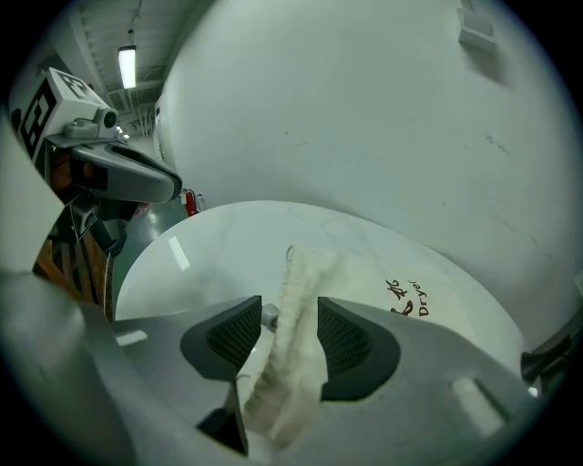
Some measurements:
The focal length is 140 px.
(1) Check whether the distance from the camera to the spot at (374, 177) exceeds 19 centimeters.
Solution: yep
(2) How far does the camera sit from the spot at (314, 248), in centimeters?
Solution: 28.1 centimeters
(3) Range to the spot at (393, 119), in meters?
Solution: 0.223 meters
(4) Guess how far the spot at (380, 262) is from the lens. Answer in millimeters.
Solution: 243 millimeters
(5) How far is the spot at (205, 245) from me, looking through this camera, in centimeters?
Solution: 28.1 centimeters
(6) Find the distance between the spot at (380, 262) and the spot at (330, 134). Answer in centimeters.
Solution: 35.9 centimeters
